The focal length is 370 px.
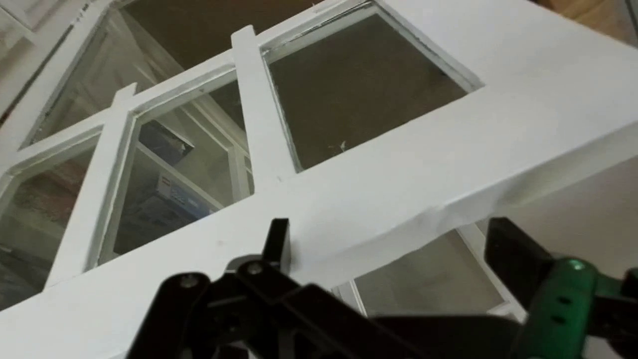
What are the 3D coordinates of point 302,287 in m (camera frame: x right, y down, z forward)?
(-0.005, 0.028, 0.098)

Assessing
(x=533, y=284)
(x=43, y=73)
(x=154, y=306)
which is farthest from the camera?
(x=43, y=73)

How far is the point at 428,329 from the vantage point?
0.297 ft

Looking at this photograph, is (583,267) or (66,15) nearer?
(583,267)

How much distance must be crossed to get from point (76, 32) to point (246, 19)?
16.32 inches

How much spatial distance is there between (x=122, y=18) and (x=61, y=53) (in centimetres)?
32.3

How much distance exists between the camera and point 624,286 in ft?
0.37

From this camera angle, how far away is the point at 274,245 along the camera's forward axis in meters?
0.13

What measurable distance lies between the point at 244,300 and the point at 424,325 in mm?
52

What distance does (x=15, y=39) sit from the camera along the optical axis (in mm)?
556

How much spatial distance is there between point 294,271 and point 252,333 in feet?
0.15

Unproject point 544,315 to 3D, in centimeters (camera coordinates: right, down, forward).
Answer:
(5.3, 3.2, 8.7)

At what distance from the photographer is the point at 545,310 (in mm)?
89

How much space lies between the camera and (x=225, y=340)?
11.4 cm

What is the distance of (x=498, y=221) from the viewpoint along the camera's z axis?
15.2 cm

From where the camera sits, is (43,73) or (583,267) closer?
(583,267)

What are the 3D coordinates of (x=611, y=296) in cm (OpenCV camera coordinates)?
(8.7, 3.4, 11.0)

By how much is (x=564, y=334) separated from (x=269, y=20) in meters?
1.06

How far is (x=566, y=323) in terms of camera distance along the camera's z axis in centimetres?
8.4

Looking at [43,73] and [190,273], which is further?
[43,73]

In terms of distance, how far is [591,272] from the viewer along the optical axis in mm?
112

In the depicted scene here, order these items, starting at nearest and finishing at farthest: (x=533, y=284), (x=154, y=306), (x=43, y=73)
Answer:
(x=154, y=306), (x=533, y=284), (x=43, y=73)

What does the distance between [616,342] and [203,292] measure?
12.7 centimetres
